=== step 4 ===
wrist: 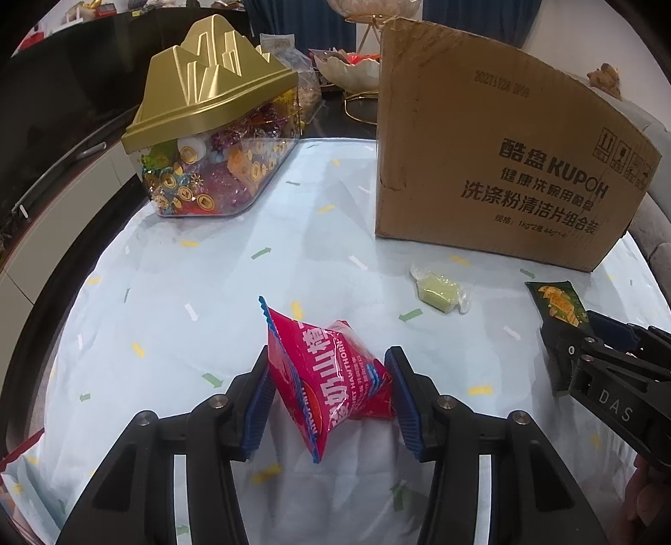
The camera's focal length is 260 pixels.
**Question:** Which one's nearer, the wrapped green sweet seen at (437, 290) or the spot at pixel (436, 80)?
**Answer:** the spot at pixel (436, 80)

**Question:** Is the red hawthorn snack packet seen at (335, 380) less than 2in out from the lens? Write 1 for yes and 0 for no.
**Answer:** 0

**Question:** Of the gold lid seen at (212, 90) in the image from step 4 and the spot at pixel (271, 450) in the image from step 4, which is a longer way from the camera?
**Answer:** the gold lid seen at (212, 90) in the image from step 4

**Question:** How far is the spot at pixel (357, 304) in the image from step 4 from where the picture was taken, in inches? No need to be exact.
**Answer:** 6in

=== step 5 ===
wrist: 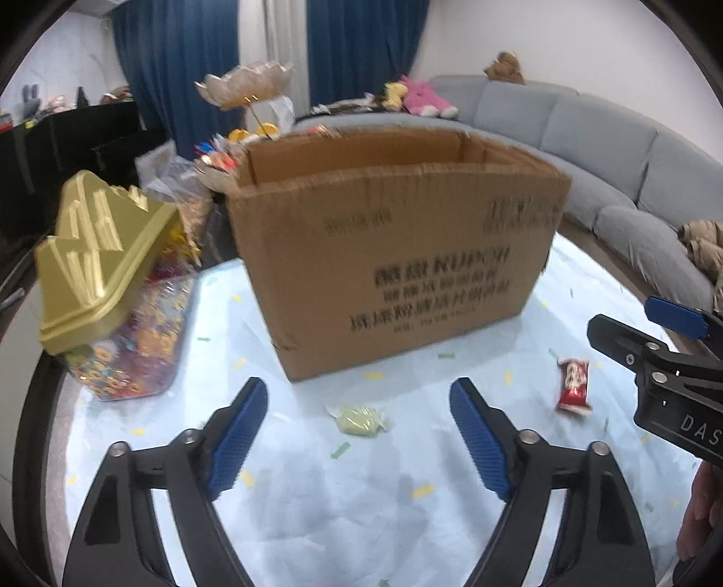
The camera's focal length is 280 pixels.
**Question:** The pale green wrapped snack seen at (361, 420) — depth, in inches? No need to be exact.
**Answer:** 7in

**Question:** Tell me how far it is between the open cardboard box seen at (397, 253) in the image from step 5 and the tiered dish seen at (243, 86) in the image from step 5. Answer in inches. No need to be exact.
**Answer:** 17in

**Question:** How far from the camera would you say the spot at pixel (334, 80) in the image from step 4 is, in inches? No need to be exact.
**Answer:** 14in

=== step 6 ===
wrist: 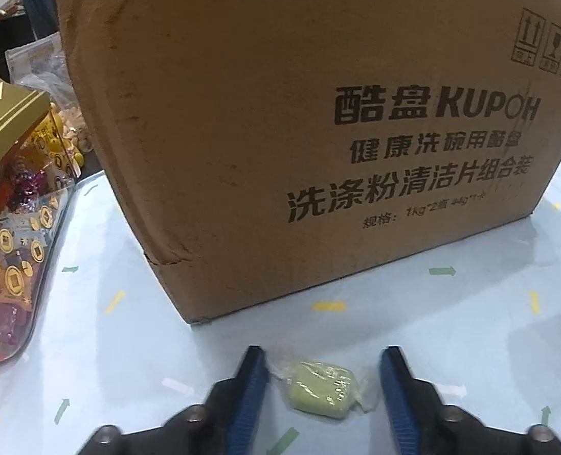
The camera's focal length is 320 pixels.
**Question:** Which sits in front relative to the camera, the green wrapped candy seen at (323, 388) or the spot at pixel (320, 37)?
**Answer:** the spot at pixel (320, 37)

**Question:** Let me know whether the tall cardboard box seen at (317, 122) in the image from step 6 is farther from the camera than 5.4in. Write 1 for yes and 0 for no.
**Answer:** 0

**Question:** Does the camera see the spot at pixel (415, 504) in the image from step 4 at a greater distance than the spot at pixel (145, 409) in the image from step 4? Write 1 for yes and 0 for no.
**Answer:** 0

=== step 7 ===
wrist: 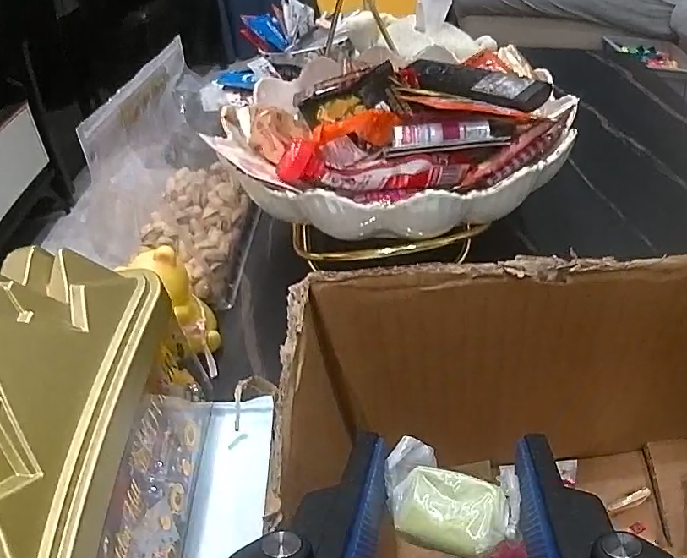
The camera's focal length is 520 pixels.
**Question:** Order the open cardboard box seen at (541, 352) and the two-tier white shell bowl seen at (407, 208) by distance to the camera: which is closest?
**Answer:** the open cardboard box

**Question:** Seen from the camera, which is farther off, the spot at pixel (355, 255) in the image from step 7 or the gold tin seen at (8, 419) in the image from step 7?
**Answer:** the spot at pixel (355, 255) in the image from step 7

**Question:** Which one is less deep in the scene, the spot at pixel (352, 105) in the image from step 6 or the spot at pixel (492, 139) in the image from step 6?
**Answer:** the spot at pixel (352, 105) in the image from step 6

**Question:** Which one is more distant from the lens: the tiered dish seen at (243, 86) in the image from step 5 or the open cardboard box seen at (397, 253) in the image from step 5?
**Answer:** the tiered dish

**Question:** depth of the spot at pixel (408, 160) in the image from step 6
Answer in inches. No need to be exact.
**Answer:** 4in

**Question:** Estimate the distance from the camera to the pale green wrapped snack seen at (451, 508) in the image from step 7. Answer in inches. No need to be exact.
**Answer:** 4in

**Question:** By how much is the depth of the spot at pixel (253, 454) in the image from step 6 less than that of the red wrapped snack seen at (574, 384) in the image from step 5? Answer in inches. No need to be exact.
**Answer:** 3in

